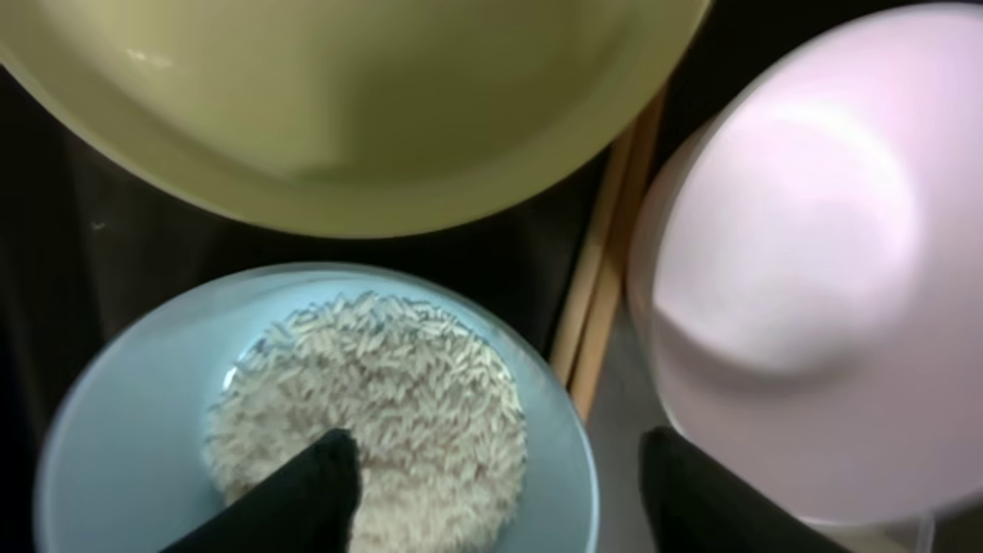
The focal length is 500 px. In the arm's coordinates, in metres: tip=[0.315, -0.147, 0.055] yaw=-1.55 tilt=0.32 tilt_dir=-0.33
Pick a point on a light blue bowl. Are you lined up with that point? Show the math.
Light blue bowl: pixel (125, 493)
Spot straight below the gripper: (472, 364)
Offset right in the image ≈ -0.094 m
Offset up in the image ≈ -0.031 m
Image right, in the arm's axes = (cos(yaw), sin(yaw)) = (cos(-1.55), sin(-1.55)) = (0.021, -1.000)
Image up, in the arm's axes = (-sin(yaw), cos(yaw)) = (1.000, 0.021)
Move = offset right × image right + offset up × image up = -0.094 × (0.021, -1.000) + (-0.031) × (1.000, 0.021) = (-0.033, 0.093) m
New position = tip + move = (0.315, -0.147) + (-0.033, 0.093) = (0.282, -0.054) m
Length of the move = √((-0.033)² + 0.093²) = 0.099 m
Lined up (within 0.02 m)? 0.099 ≥ 0.02, so no
